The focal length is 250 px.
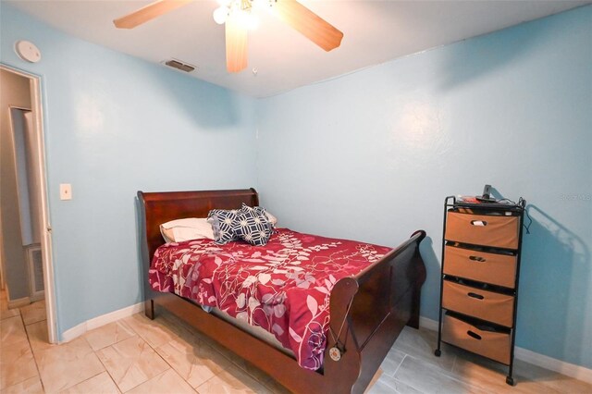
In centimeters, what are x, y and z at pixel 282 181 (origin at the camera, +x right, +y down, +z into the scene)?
(-17, -20, 326)

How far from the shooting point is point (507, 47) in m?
1.85

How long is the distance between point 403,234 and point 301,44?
6.16 ft

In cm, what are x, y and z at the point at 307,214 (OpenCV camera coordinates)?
(14, 21, 304)

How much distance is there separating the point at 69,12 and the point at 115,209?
1.48 m

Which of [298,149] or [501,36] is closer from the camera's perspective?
[501,36]

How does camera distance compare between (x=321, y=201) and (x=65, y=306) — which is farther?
(x=321, y=201)

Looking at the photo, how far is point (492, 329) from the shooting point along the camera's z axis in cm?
169

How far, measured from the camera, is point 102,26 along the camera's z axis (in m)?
1.87

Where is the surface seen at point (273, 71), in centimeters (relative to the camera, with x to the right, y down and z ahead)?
(-23, -128, 259)

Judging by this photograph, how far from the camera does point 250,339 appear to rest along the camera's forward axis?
61.2 inches

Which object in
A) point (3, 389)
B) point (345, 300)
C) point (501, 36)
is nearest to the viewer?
point (345, 300)

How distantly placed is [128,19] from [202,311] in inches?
72.7

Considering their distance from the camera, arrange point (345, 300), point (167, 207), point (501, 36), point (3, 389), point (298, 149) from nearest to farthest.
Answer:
point (345, 300) → point (3, 389) → point (501, 36) → point (167, 207) → point (298, 149)

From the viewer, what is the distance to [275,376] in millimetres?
1436

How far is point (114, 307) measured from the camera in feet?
7.57

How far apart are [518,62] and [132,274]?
11.9 ft

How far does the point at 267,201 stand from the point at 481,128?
2.43 metres

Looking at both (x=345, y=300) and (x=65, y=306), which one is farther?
(x=65, y=306)

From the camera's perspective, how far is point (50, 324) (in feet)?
6.36

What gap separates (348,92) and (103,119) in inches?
89.8

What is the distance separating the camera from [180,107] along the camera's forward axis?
8.79 feet

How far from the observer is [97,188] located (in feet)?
7.11
